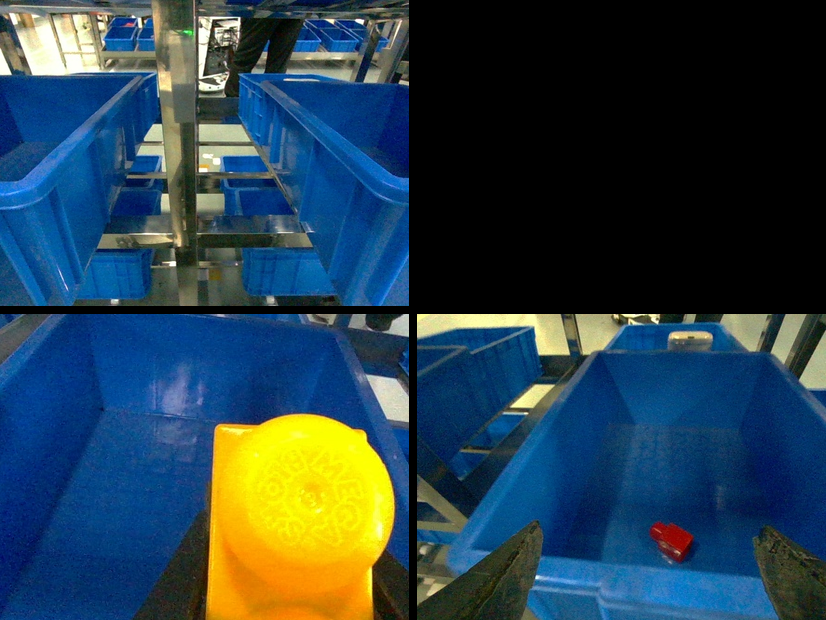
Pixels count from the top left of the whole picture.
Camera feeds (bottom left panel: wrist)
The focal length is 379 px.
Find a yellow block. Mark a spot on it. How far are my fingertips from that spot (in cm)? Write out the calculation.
Where the fingertips would meet: pixel (270, 525), depth ≈ 10.0 cm
Yellow block: pixel (299, 517), depth ≈ 6.3 cm
Ahead = object depth − fingertip depth = 6.3 − 10.0 = -3.7 cm
Right of the fingertips ≈ 0.2 cm
Down from the fingertips ≈ -1.0 cm
Total distance = √(ahead² + right² + down²) = √((-3.7)² + 0.2² + (-1.0)²) = 3.8 cm
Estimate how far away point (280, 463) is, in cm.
6.5
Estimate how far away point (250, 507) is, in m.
0.064
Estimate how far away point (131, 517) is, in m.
0.436
